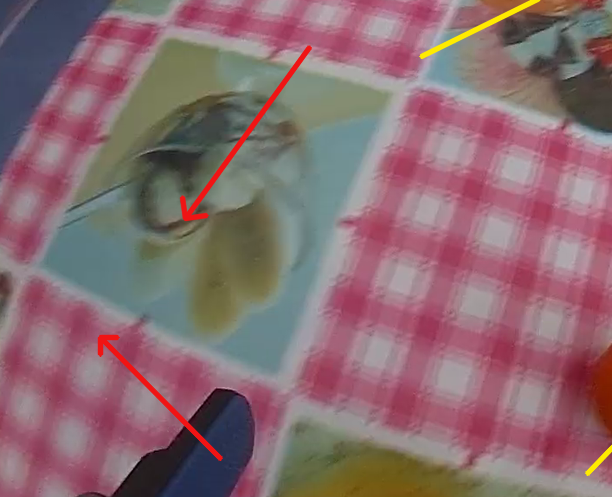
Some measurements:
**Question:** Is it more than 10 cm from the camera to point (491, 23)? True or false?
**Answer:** true

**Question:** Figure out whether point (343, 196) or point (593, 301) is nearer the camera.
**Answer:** point (593, 301)

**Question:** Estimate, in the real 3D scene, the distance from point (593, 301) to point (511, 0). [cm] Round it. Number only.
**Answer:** 14

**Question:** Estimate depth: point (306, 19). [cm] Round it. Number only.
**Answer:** 22

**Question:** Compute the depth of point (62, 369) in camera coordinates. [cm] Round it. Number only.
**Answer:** 19

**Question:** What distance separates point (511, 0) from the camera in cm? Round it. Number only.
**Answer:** 20

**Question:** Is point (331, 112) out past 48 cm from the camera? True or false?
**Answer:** false

